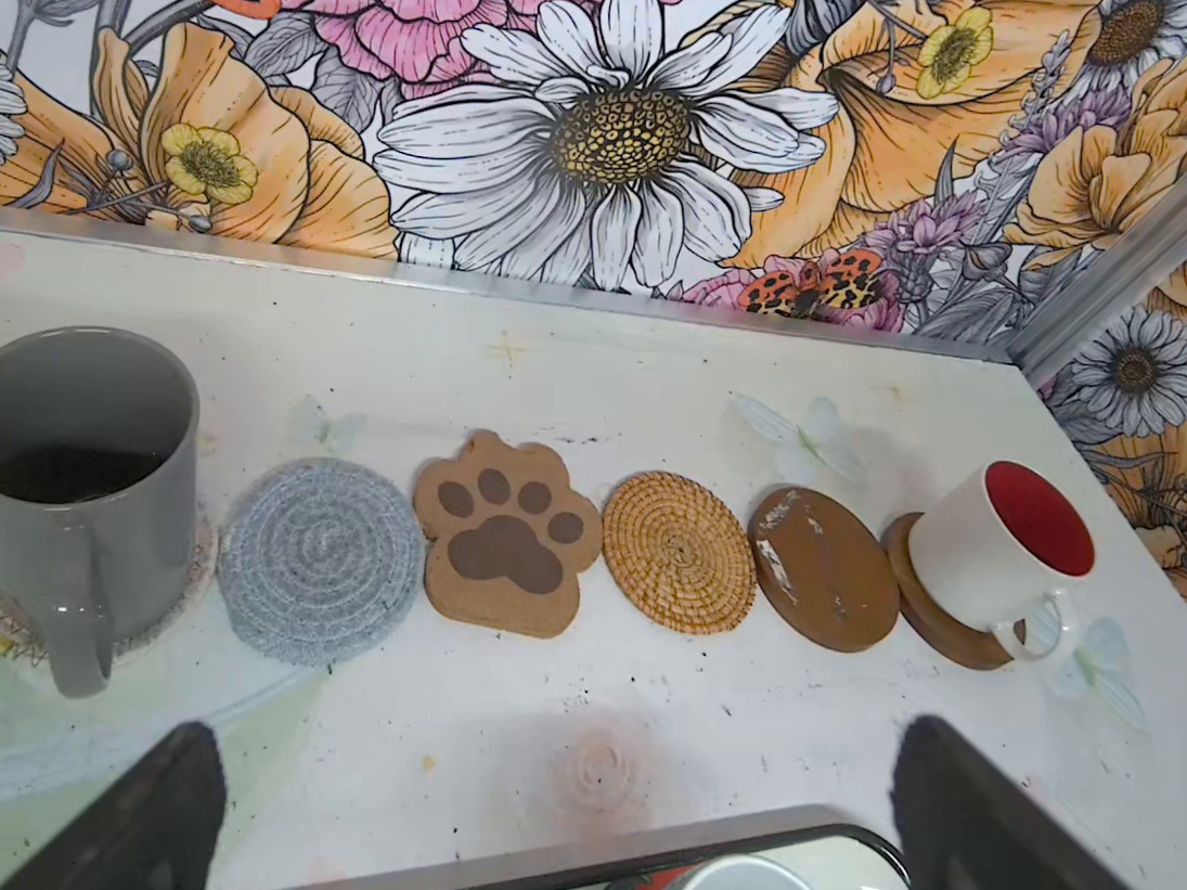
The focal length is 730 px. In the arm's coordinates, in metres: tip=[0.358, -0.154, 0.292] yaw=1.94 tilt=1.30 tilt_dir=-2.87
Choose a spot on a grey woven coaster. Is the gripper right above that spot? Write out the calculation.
Grey woven coaster: pixel (321, 560)
Spot straight below the gripper: below the picture
Offset right in the picture ≈ -0.037 m
Offset up in the picture ≈ 0.178 m
Picture right, in the arm's axes = (cos(yaw), sin(yaw)) = (cos(1.94), sin(1.94)) = (-0.361, 0.933)
Picture up, in the arm's axes = (-sin(yaw), cos(yaw)) = (-0.933, -0.361)
Move = offset right * picture right + offset up * picture up = -0.037 * (-0.361, 0.933) + 0.178 * (-0.933, -0.361) = (-0.153, -0.099) m
Target = tip + move = (0.358, -0.154) + (-0.153, -0.099) = (0.205, -0.253) m
Length of the move = sqrt((-0.153)^2 + (-0.099)^2) = 0.182 m
Lined up (within 0.02 m)? 0.182 >= 0.02, so no
